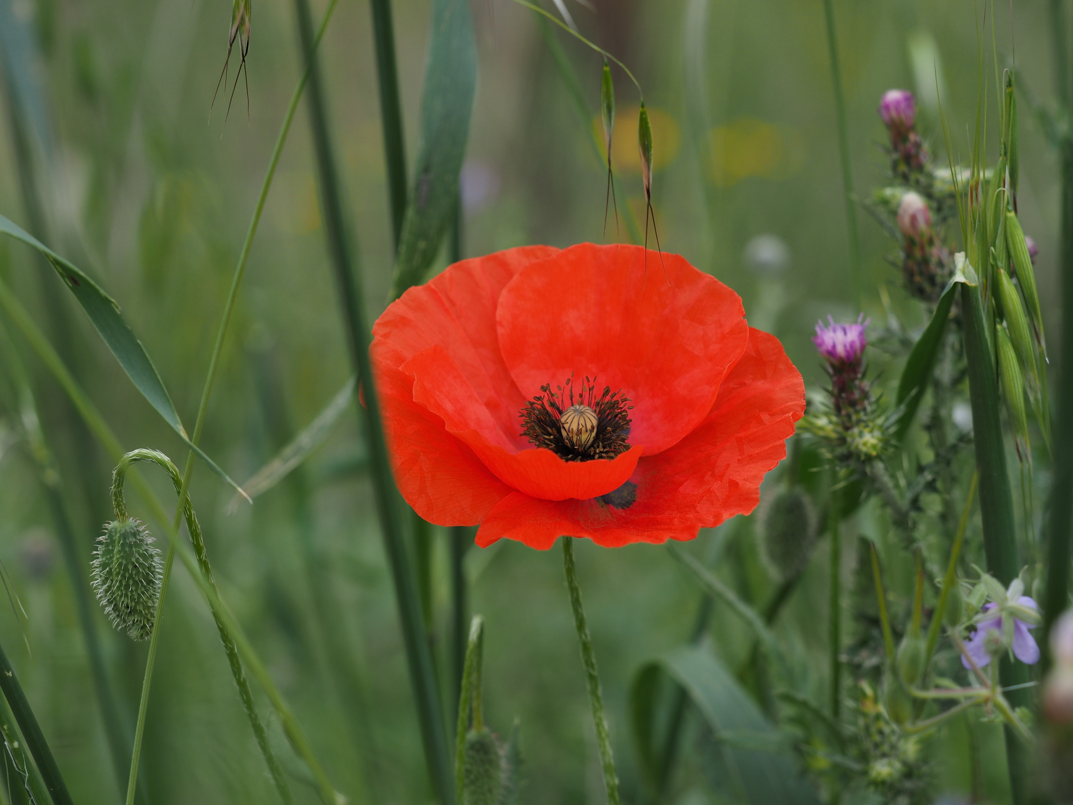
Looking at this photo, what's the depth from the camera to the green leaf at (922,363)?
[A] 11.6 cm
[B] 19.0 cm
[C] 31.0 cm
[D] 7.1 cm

B

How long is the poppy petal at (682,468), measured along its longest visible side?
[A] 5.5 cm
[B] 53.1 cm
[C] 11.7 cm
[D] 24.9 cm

A

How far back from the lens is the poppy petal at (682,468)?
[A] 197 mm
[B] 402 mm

A

